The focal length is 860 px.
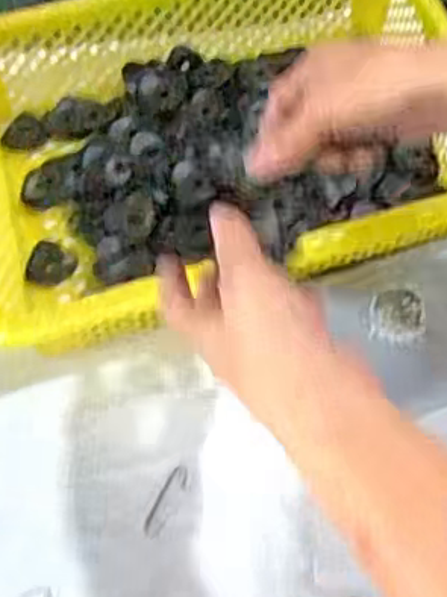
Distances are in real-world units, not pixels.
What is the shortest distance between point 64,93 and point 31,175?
7.2 cm

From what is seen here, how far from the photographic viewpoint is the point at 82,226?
2.014ft

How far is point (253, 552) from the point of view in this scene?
512 millimetres

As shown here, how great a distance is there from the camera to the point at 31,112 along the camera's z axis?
661 millimetres

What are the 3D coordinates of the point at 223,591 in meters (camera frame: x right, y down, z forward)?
(0.001, 0.162, 0.503)

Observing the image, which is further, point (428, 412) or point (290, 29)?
point (290, 29)

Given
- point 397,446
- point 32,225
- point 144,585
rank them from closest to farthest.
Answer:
point 397,446 → point 144,585 → point 32,225

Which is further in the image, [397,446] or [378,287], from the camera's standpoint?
[378,287]

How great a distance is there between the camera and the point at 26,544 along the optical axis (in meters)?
0.53

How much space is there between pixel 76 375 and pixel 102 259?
0.260 ft

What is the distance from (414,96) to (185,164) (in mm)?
248

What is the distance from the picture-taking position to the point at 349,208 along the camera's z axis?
578 millimetres

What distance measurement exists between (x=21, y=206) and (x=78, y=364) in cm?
13.2

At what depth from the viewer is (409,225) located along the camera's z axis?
514 mm

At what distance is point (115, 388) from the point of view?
0.57m

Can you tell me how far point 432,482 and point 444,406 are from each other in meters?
0.26

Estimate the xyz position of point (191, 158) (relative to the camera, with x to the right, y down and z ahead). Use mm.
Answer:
(-22, -101, 614)

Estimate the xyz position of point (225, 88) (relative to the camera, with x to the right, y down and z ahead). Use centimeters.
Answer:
(0.1, -16.0, 64.5)

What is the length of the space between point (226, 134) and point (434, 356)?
220 millimetres

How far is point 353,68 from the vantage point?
407 mm

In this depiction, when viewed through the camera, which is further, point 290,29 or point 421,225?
point 290,29

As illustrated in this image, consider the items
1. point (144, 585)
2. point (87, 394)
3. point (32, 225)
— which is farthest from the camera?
point (32, 225)

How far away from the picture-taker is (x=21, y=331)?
0.49 metres
